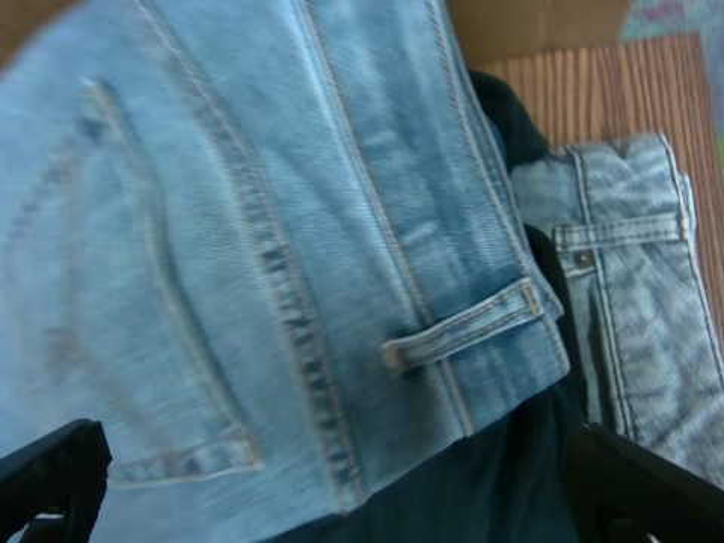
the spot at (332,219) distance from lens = 7 inches.
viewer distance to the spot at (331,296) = 7 inches.
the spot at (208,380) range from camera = 7 inches.
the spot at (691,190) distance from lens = 9 inches.
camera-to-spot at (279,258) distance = 7 inches.
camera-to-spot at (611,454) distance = 3 inches.
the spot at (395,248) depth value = 7 inches.
